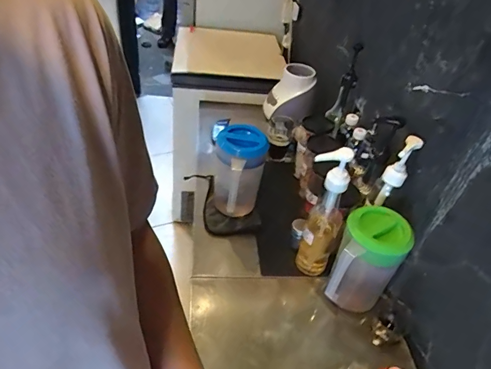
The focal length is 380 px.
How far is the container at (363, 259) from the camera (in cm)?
80.0
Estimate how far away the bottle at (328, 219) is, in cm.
83.4
